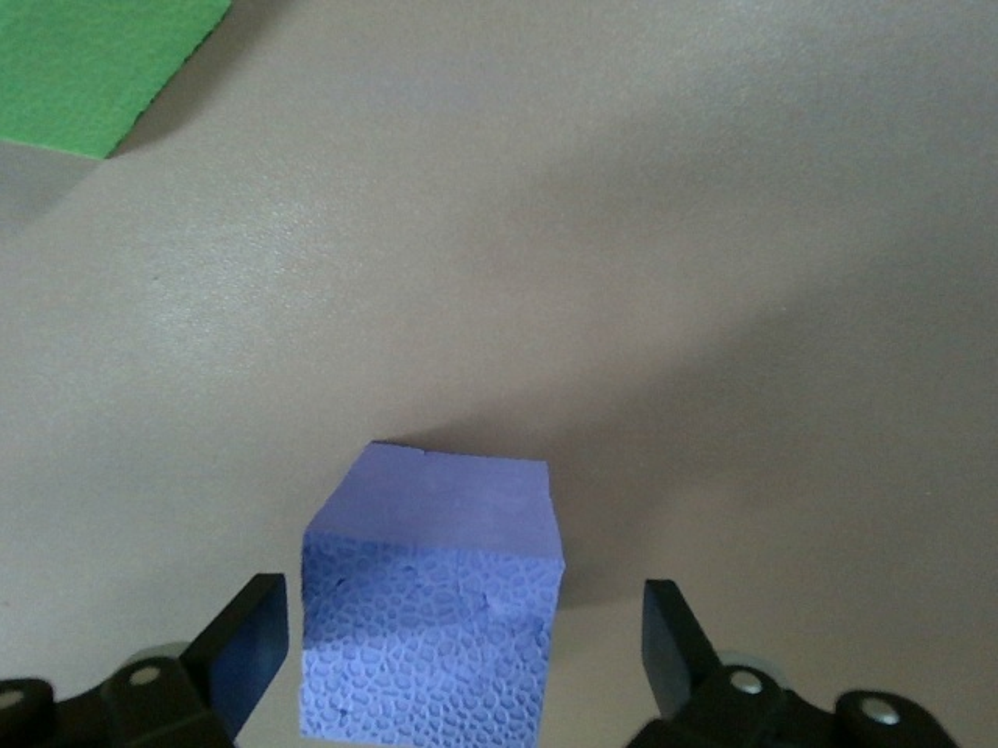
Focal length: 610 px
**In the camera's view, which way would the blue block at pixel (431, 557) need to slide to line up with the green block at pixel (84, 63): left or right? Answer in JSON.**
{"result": "left"}

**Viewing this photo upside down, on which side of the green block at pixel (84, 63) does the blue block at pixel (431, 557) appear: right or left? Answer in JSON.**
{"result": "left"}

